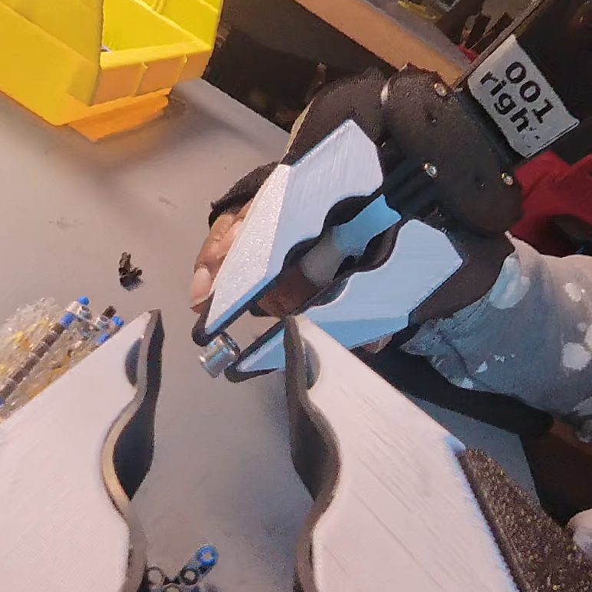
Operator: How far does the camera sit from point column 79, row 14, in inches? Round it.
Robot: About 14 inches
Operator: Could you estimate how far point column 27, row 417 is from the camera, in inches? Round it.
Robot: About 4 inches
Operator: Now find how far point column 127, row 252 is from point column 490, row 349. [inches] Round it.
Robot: About 8 inches
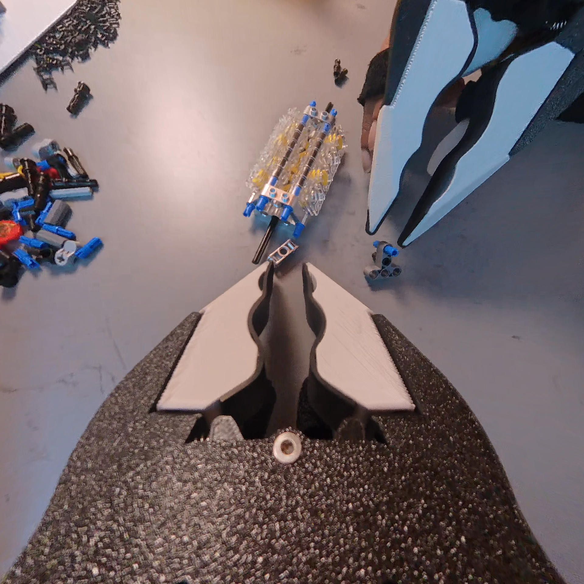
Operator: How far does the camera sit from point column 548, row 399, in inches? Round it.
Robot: About 6 inches
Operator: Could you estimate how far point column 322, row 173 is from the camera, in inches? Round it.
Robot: About 6 inches
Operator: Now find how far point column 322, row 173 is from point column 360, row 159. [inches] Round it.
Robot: About 2 inches
